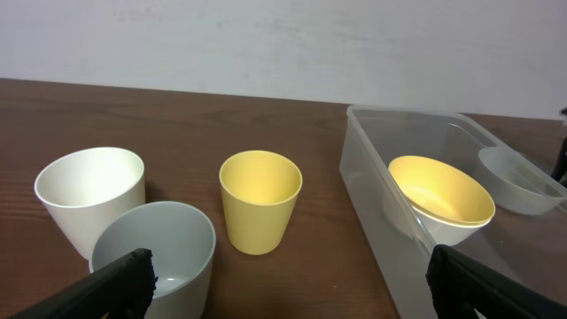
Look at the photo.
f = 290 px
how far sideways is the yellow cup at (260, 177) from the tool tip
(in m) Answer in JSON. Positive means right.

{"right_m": -0.026}

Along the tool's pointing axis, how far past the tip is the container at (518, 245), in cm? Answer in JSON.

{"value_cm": 17.6}

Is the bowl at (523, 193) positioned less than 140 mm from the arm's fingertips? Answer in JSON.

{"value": false}

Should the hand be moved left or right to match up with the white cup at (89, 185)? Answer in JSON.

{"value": "left"}

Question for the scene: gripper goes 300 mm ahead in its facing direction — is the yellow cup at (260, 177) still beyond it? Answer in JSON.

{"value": false}

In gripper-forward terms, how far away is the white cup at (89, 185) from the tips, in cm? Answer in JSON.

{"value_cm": 15.7}

